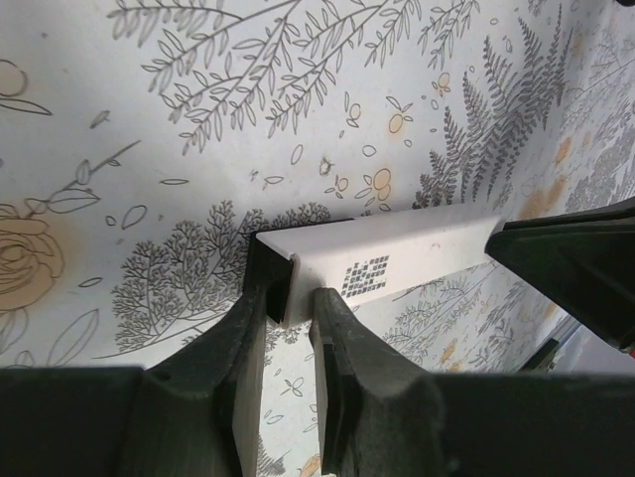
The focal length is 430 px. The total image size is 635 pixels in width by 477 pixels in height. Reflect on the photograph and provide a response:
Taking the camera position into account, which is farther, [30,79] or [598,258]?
[598,258]

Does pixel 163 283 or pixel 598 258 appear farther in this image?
pixel 598 258

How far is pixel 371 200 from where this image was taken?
0.625 feet

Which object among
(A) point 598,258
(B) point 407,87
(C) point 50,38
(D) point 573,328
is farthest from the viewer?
(D) point 573,328

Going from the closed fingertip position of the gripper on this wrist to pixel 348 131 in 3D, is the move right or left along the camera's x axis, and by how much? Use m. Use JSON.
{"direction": "right", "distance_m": 0.020}

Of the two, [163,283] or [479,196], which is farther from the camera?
[479,196]

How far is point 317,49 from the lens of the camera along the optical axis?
140 mm

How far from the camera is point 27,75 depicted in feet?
0.295

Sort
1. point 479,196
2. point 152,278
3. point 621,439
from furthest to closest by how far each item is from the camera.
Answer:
point 479,196
point 152,278
point 621,439

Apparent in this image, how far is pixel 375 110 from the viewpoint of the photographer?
0.170 meters

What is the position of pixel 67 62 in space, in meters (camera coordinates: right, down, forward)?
(-0.057, -0.040, 0.094)

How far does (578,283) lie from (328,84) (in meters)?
0.168

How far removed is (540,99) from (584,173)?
0.160 meters

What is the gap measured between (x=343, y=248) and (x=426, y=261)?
0.059 m

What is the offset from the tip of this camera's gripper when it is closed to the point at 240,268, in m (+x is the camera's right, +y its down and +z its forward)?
(-0.020, -0.009, 0.005)

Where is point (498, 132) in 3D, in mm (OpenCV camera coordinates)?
(102, -60, 246)

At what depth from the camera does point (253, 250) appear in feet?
0.485

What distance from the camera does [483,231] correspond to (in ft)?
0.731

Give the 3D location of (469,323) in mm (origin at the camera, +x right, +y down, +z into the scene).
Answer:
(119, 66, 337)

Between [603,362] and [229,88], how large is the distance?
85.5cm

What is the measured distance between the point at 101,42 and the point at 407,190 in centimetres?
14.5

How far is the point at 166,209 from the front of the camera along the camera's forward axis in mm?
124

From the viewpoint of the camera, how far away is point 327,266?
14.6 centimetres

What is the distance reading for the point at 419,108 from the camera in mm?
187

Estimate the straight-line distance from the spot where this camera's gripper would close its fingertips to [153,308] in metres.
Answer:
0.047

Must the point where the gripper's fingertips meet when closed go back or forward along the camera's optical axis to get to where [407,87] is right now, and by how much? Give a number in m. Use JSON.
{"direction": "forward", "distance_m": 0.029}

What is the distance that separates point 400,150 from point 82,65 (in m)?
0.131
